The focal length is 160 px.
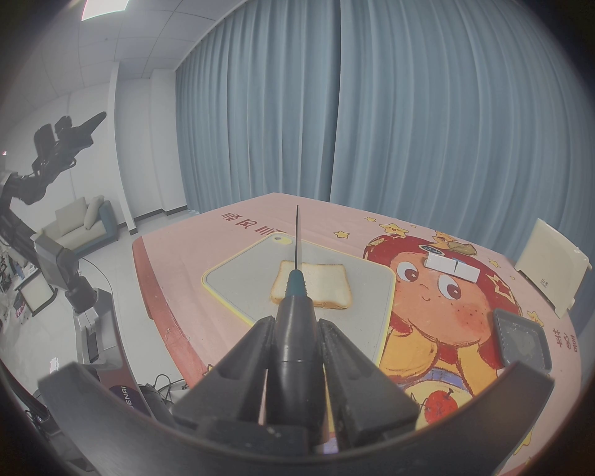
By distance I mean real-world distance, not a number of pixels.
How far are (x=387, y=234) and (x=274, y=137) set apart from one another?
4.098 feet

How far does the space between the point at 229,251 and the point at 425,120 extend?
1.071 m

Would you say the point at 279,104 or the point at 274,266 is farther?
the point at 279,104

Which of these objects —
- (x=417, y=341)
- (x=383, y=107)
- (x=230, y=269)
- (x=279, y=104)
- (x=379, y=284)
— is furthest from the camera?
(x=279, y=104)

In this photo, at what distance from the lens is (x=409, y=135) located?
2.157 feet

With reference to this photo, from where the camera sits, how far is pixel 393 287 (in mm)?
210

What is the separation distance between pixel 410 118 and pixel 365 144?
0.298m

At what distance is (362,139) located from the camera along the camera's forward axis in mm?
833

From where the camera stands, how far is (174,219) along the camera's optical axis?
2.444m

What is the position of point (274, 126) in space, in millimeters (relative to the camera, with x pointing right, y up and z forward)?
(-189, 924, 1161)

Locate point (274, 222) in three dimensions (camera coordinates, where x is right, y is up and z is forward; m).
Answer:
(-0.059, 0.042, 0.420)

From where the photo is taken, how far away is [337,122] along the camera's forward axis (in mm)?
861

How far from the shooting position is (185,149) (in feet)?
6.955

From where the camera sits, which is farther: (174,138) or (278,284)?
(174,138)

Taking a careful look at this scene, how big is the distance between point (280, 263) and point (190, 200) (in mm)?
3111

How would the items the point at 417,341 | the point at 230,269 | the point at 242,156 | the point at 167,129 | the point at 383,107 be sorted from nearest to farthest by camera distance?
1. the point at 417,341
2. the point at 230,269
3. the point at 383,107
4. the point at 242,156
5. the point at 167,129

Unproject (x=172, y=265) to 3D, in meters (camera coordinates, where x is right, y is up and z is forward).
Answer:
(-0.226, -0.050, 0.245)

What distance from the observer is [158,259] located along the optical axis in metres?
0.255

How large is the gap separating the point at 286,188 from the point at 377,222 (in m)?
0.996

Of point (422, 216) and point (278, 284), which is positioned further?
point (422, 216)

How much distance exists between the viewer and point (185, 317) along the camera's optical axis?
16.1 cm

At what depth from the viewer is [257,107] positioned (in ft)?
3.770

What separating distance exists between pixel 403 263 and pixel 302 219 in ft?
0.880
